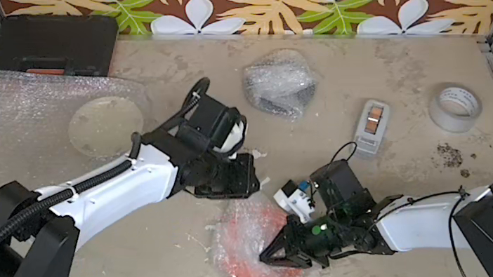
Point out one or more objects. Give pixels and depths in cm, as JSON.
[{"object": "black plastic case", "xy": [67, 44], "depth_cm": 121.0}]
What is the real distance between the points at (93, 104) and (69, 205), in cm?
60.2
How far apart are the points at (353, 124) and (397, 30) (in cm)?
33.5
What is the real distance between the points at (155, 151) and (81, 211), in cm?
15.6
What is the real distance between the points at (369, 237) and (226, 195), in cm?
22.0
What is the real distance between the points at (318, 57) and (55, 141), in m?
0.61
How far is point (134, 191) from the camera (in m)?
0.57
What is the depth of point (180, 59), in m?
1.19
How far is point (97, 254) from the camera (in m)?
0.90
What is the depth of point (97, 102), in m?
1.09
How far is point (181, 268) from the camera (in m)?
0.89
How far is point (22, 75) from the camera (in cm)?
108.8
